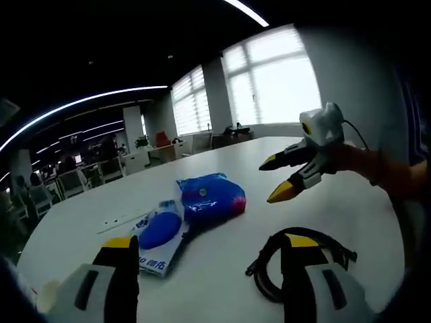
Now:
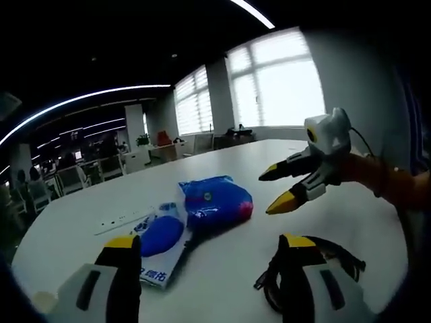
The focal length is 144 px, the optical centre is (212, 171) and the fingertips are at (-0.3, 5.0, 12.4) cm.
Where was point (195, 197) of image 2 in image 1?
[190, 192]
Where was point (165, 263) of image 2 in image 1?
[164, 254]
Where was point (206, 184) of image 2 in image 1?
[201, 181]
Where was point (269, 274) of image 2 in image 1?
[260, 262]
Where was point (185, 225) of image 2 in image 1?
[182, 219]
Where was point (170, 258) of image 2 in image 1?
[168, 249]
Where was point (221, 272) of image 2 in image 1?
[216, 260]
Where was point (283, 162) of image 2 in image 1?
[281, 153]
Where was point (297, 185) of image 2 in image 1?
[295, 175]
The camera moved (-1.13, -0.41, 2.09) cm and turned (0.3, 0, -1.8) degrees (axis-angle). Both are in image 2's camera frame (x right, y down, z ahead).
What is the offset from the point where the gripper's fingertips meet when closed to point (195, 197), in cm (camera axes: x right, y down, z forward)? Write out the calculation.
Same point in image 1: (190, 192)
Lens distortion: small
Corrected for the turn = (190, 192) rotated by (-0.3, 0, 1.8) degrees = (189, 192)
Parallax in x = 189 − 195 = -6 px, too small to triangulate
Estimated depth ≈ 25.2 cm
Right of the camera = (x − centre x) × depth ÷ focal length = (195 − 212) × 25.2 ÷ 144 = -3.0 cm
Down from the camera = (y − centre y) × depth ÷ focal length = (197 − 171) × 25.2 ÷ 144 = 4.5 cm
Offset = (right, down, depth) − fingertips = (-3.0, 4.5, 25.2) − (-0.3, 5.0, 12.4) = (-2.7, -0.5, 12.8) cm
Between the fingers? no
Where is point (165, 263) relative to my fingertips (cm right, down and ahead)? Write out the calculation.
Same point in image 1: (164, 254)
Lens distortion: too large to triangulate
Estimated depth ≈ 16.4 cm
Right of the camera ≈ -6.7 cm
Down from the camera ≈ 13.0 cm
Offset = (right, down, depth) − fingertips = (-6.7, 13.0, 16.4) − (-0.3, 5.0, 12.4) = (-6.4, 8.0, 4.0) cm
Between the fingers? no
